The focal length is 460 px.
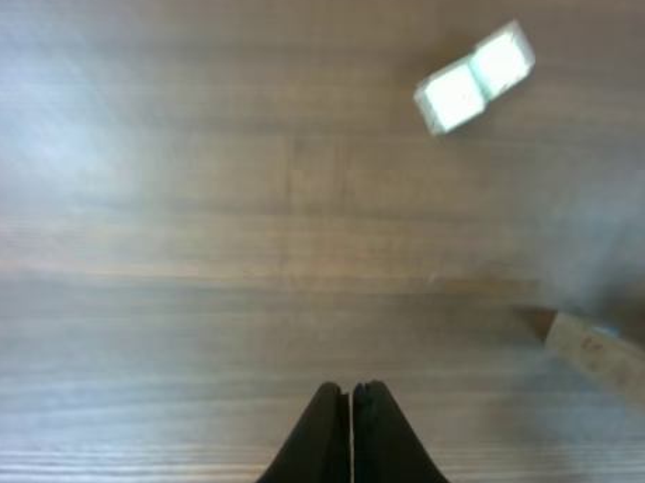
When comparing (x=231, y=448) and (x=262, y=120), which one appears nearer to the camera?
(x=262, y=120)

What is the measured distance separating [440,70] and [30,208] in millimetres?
282

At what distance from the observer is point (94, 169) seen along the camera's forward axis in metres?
0.300

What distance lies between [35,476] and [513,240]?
378mm

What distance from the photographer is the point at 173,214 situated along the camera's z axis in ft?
1.010

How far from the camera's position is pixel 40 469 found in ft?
1.073

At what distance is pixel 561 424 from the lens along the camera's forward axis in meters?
0.357

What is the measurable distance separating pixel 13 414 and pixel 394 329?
266 millimetres

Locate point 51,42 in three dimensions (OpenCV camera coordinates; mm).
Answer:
(-164, -121, 288)

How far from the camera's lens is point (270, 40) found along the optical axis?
0.297 metres

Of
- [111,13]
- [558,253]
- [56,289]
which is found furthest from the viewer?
[558,253]

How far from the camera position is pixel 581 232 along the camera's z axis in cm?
33.3

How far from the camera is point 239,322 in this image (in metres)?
0.322

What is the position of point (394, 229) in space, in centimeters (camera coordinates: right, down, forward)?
(5.1, -0.9, 32.1)

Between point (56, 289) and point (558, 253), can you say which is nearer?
point (56, 289)

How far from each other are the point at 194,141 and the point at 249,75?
5.5 centimetres

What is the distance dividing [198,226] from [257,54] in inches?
4.68

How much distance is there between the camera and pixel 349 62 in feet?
0.991

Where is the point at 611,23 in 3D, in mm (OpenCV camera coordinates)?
(208, -157, 311)

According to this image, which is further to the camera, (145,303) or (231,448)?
(231,448)

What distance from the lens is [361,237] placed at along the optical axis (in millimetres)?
320

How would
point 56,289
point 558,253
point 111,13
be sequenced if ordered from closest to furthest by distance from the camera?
point 111,13 → point 56,289 → point 558,253

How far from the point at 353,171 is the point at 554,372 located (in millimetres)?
226
